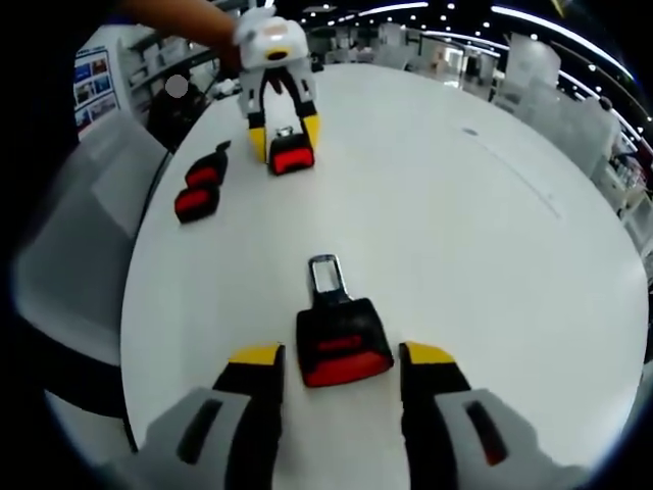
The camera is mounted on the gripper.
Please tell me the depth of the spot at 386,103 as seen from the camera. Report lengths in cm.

42.3 cm.

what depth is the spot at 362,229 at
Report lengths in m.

0.187 m.

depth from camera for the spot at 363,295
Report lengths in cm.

15.1 cm.

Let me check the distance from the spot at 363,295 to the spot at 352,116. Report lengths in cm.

35.5 cm.

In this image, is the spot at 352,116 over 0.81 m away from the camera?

No.

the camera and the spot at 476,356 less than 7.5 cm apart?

No.

